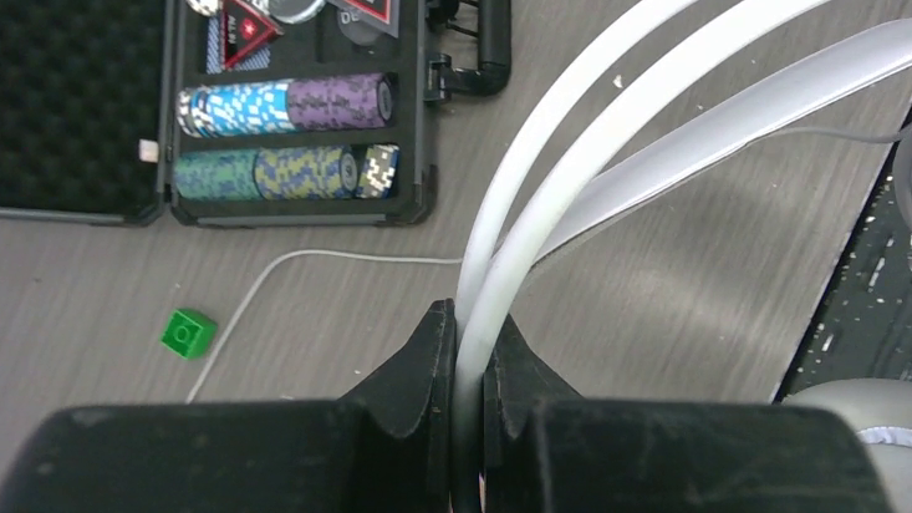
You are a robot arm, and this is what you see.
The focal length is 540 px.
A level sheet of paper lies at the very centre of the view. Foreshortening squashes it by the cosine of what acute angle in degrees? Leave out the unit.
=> 14
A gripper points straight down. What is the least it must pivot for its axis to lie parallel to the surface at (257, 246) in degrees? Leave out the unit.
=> 90
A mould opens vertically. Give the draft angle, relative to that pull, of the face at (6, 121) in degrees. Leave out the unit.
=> 43
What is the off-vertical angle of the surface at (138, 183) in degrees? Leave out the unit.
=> 66
